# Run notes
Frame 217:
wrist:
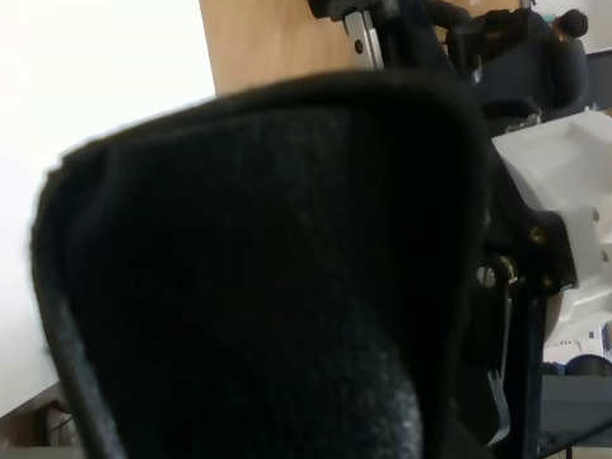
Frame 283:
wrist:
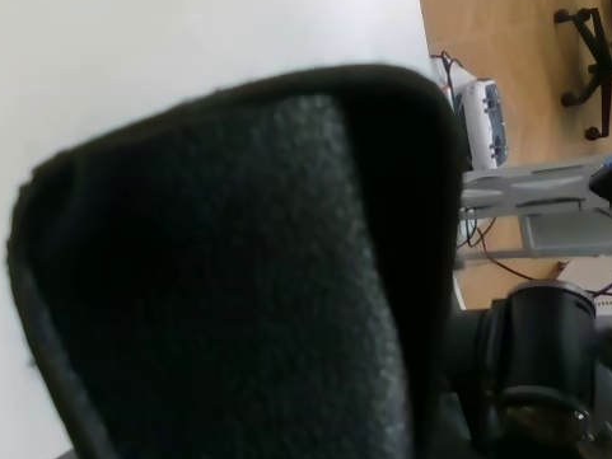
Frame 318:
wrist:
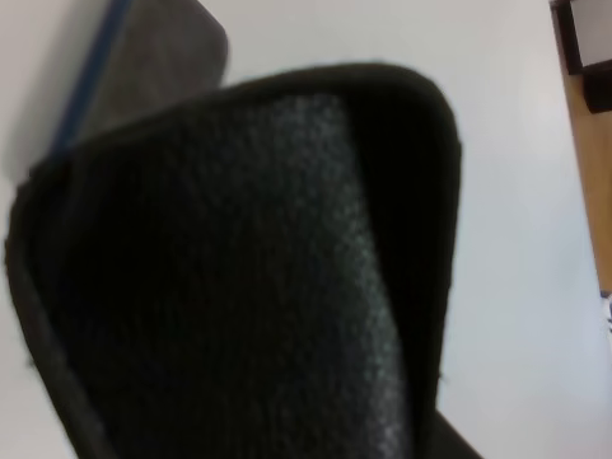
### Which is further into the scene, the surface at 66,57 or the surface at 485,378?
The surface at 485,378.

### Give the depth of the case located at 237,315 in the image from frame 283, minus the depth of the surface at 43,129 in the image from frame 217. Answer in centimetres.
-52.0 centimeters.

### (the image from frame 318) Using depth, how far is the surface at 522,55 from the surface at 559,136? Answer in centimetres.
Around 10.1 centimeters.

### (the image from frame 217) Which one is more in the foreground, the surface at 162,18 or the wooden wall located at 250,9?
The surface at 162,18.

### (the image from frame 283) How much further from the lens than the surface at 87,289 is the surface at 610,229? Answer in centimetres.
Around 126.4 centimeters.

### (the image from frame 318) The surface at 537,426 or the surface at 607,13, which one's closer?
The surface at 537,426.

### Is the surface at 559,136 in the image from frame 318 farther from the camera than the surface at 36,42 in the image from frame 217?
Yes.

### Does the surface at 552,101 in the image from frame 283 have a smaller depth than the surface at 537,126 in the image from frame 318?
No.

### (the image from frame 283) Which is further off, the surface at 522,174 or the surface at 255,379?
The surface at 522,174.

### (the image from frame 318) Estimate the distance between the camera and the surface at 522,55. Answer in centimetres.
Around 71.5 centimeters.

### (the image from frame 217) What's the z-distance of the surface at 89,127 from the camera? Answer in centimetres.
Around 64.7 centimeters.

